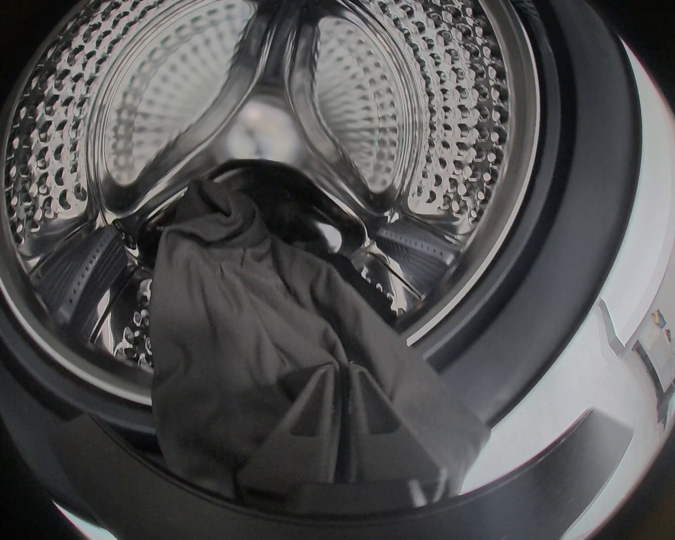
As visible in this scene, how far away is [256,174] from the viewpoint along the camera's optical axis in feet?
0.64

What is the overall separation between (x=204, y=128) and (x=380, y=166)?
10.46 inches

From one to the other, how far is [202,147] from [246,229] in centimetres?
13.1

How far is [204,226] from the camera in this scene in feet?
0.36

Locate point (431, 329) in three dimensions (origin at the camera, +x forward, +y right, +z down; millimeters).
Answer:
(110, 63, 40)

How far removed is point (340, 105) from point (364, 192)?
0.455ft

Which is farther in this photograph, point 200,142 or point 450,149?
point 450,149

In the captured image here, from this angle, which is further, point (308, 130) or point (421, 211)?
point (421, 211)

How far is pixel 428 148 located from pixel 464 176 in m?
0.09

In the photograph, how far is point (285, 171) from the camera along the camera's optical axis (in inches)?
7.98

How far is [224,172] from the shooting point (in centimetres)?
17.3

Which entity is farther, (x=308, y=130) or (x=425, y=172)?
(x=425, y=172)

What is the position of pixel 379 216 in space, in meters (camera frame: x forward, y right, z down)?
(0.318, 0.077, -0.096)

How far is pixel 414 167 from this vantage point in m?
0.29

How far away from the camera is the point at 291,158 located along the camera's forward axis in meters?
0.20

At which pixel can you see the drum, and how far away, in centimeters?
[365, 104], 21.1 centimeters

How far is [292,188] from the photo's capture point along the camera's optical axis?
0.23 m

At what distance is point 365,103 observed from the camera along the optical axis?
0.21 metres
